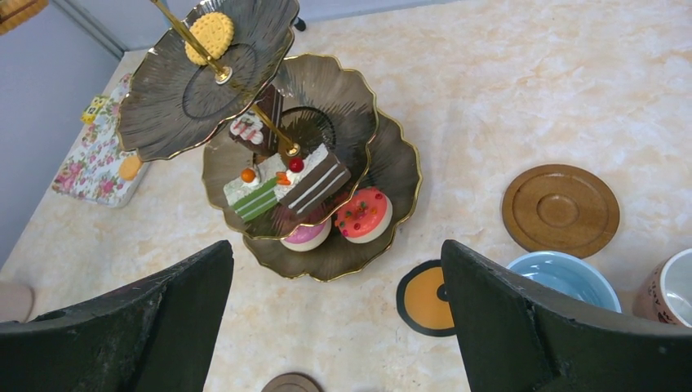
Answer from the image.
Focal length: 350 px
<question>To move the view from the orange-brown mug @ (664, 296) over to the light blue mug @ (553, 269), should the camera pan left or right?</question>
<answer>Left</answer>
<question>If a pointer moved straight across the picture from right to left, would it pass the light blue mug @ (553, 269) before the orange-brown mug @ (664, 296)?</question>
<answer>No</answer>
